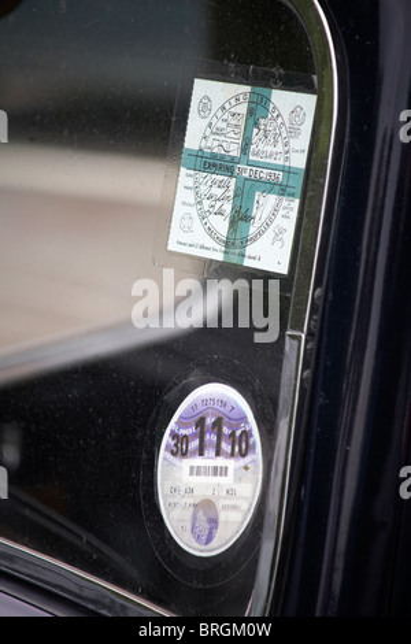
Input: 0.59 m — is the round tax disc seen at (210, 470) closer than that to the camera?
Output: No.
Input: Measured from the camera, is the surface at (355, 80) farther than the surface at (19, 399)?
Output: No.
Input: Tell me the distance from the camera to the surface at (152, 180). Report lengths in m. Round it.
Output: Maybe 0.78 m.
